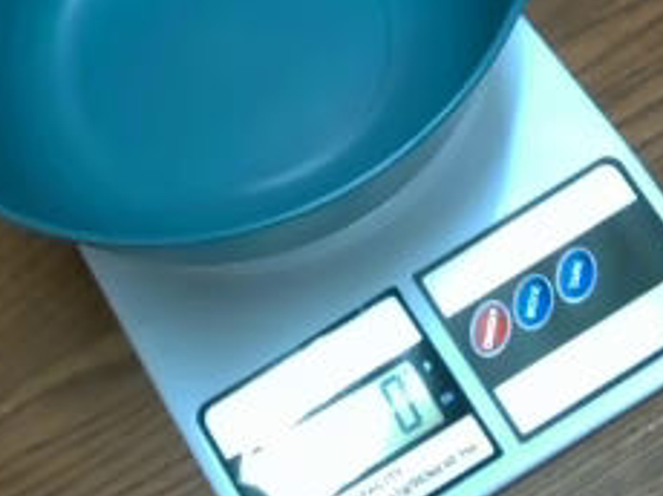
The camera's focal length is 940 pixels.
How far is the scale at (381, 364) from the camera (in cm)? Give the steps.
Actual span ~ 15.1 cm
Opposite edges: (186, 435), (648, 175)
Apparent span = sqrt((648 - 186)**2 + (435 - 175)**2) = 530 px
Distance = focal length * actual span / apparent span = 940 * 15.1 / 530 = 26.8 cm
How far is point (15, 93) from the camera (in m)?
0.269
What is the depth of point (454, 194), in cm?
27.1
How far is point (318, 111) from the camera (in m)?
0.269
